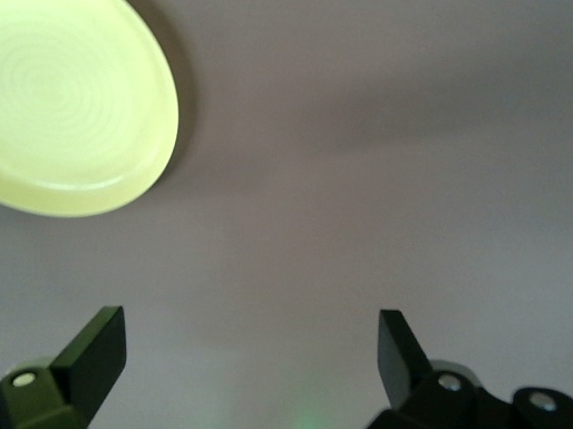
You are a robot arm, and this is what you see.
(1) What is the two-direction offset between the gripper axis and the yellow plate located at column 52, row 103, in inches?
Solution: 5.7 inches left / 3.4 inches up
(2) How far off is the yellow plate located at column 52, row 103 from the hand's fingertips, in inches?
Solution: Approximately 8.6 inches
